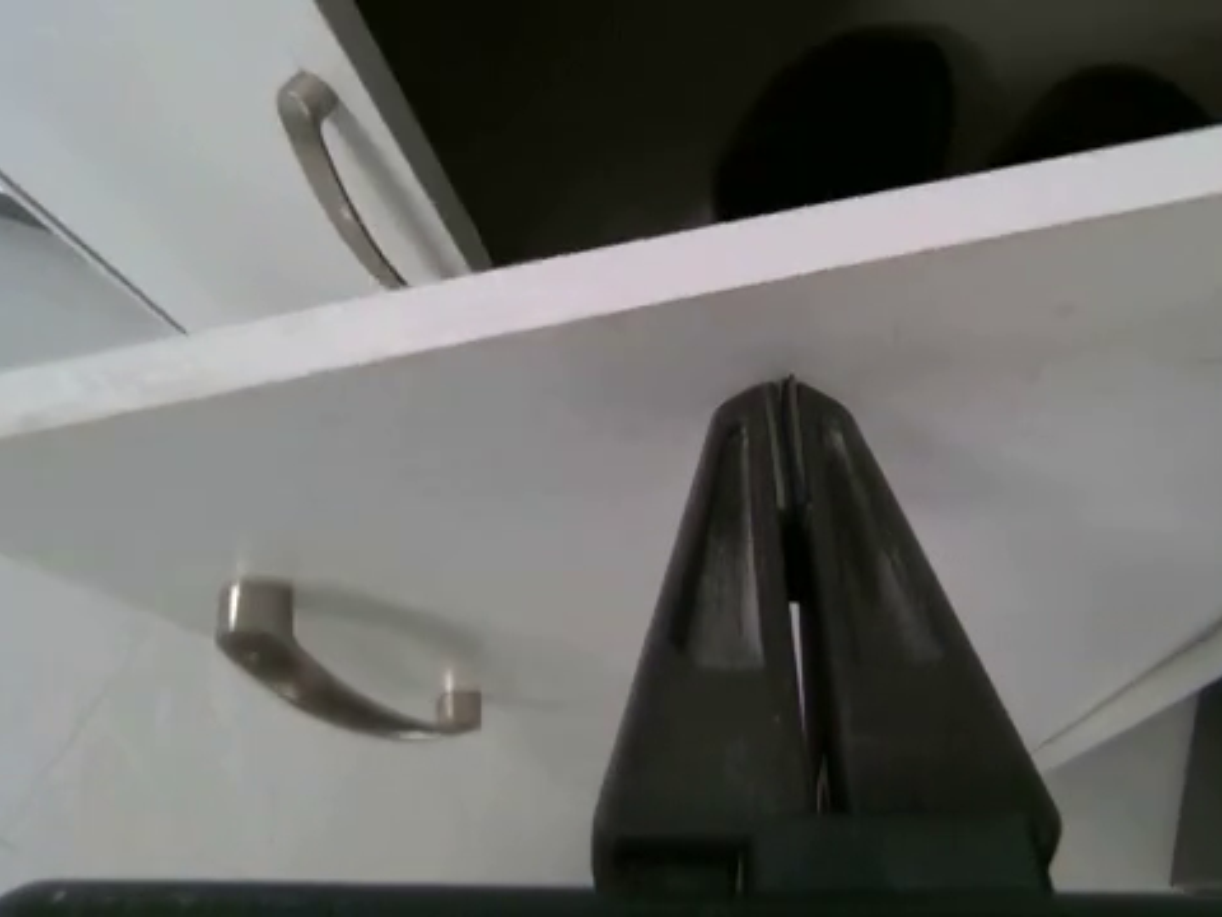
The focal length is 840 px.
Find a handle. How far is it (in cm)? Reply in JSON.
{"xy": [309, 100], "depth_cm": 22.9}
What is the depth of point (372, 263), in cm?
27.8
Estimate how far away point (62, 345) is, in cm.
131.5
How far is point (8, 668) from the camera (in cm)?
107.7
